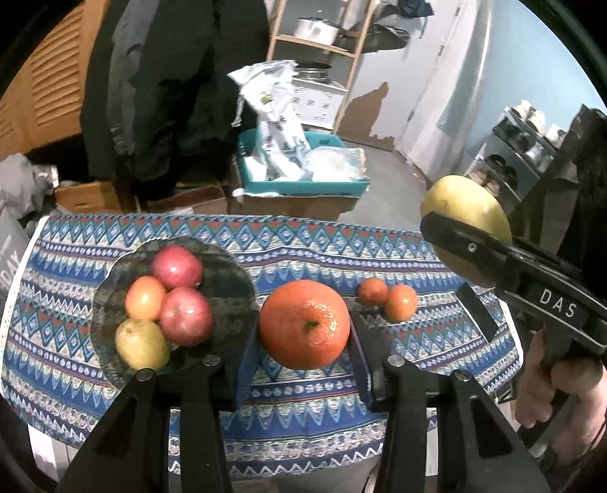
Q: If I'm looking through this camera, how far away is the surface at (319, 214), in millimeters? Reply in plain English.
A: Depth: 669mm.
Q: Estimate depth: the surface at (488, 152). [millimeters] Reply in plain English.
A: The camera is 842mm from the surface at (488, 152).
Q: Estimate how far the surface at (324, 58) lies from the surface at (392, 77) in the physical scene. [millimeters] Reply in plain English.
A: About 859mm, straight-line.
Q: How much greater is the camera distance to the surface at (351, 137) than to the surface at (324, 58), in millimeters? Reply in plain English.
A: 908mm.
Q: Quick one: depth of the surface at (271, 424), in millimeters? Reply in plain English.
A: It's roughly 224mm from the lens.
